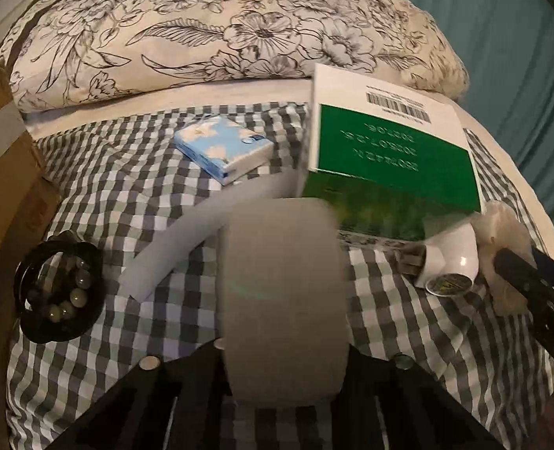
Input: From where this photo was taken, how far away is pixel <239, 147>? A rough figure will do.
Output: 178 millimetres.
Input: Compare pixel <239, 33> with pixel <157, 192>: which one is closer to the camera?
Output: Pixel <157, 192>.
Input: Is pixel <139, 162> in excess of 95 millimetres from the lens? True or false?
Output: True.
